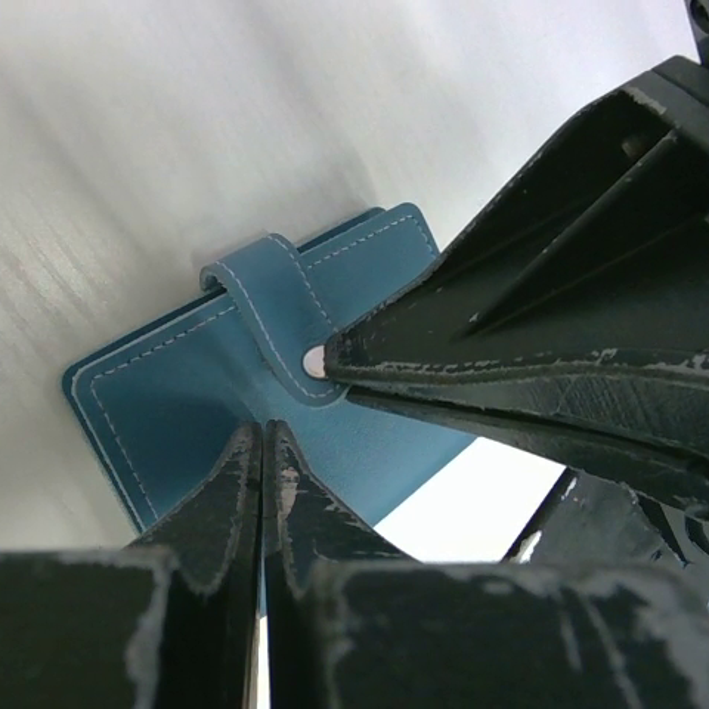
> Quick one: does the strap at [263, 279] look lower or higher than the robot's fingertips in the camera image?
Higher.
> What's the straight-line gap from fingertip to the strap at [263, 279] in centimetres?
About 3.7 cm.
